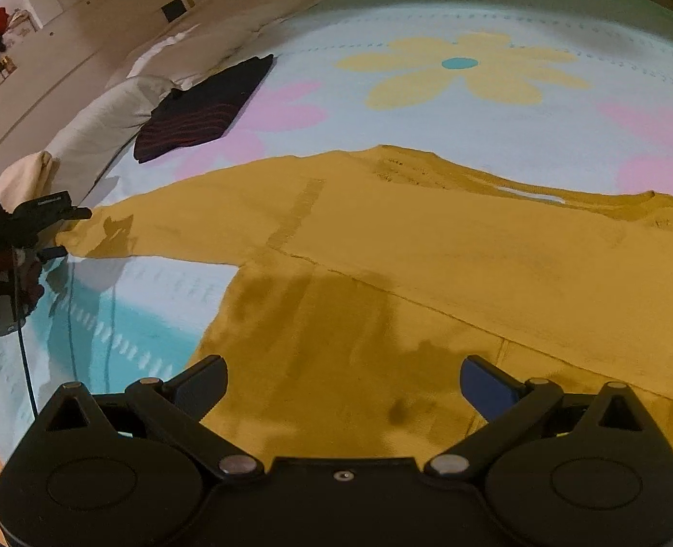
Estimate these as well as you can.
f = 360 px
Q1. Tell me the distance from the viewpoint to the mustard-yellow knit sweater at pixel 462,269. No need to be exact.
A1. 0.22 meters

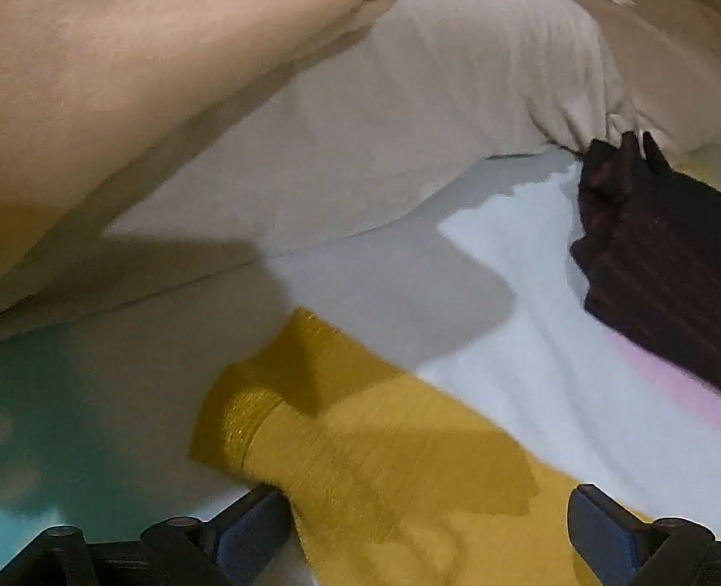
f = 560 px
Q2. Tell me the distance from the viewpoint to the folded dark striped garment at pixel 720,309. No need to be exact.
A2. 0.24 meters

